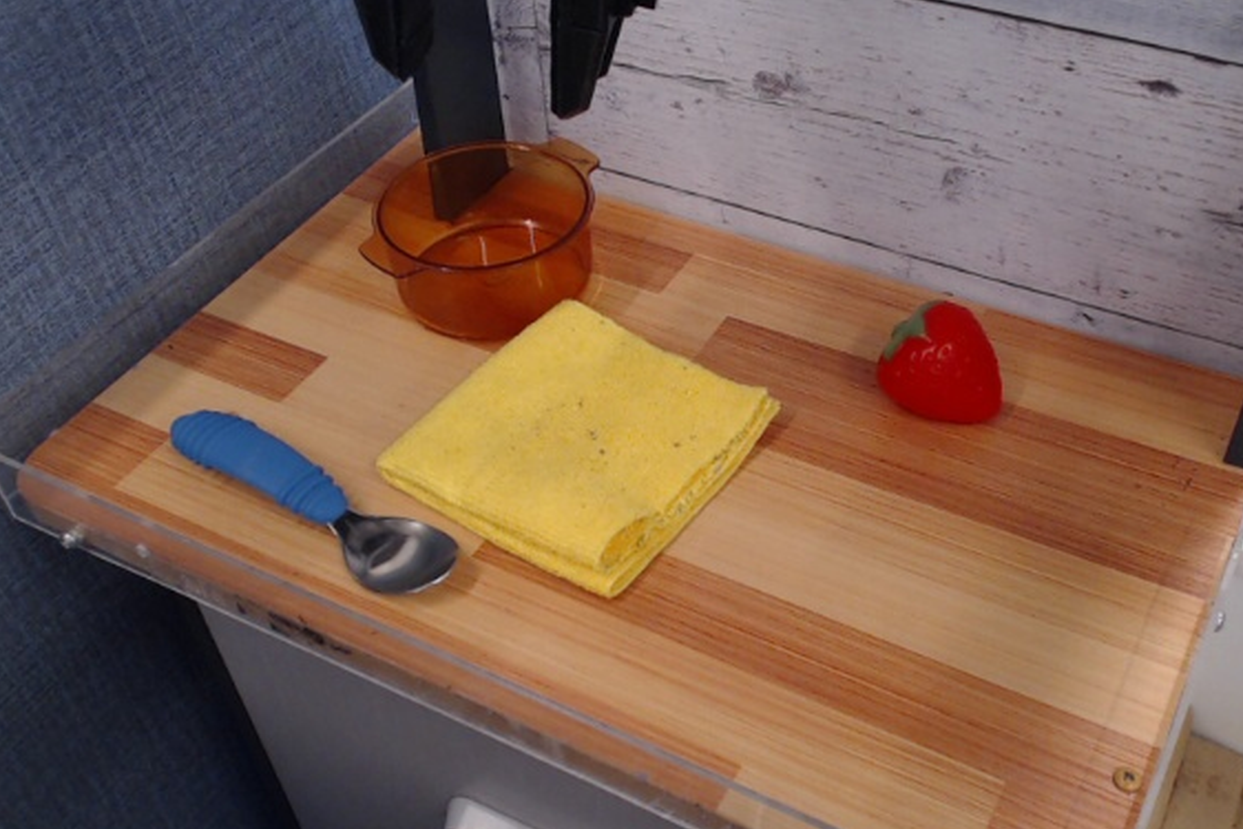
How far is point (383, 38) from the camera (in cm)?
39.7
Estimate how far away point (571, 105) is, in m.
0.399
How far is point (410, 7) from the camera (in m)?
0.404
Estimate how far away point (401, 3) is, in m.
0.396
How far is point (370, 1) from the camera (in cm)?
38.7
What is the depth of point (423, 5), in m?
0.414
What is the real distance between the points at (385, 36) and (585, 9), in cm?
6.6
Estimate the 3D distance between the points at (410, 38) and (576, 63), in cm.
6.0
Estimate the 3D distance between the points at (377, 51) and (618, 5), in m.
0.076
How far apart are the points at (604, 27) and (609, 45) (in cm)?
3.1
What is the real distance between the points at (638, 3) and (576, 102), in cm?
3.6
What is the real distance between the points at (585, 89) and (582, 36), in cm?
1.9
